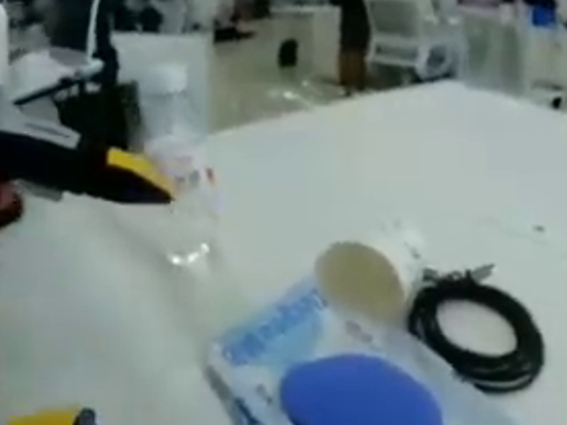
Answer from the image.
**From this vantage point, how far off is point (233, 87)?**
424.3cm

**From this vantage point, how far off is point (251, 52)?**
504.2cm

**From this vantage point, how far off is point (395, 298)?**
29.0cm

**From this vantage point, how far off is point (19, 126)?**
21.6cm

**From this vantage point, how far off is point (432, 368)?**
25.9cm

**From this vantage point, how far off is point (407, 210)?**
47.5cm

